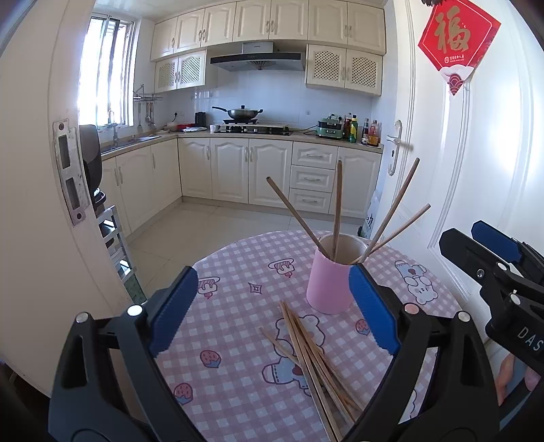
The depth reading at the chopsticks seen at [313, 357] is 0.220 meters.
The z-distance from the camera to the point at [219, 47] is 1.657 meters.
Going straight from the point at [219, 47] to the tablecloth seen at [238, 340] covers 2.405 meters.
